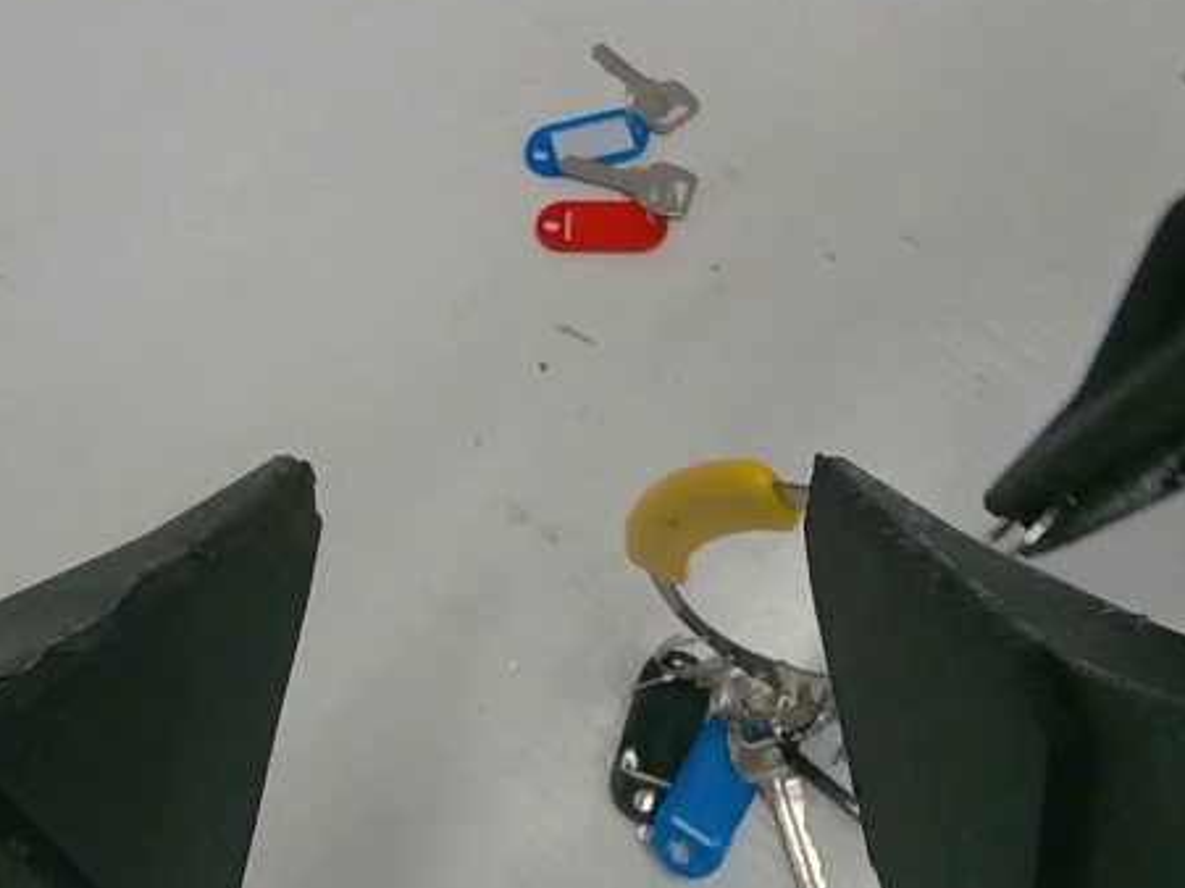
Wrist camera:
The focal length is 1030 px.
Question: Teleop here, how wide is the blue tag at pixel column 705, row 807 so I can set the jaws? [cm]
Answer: 2.1 centimeters

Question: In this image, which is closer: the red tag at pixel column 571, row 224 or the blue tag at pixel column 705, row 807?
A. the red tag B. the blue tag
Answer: B

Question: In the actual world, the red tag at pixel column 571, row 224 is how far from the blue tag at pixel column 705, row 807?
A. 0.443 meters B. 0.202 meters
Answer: B

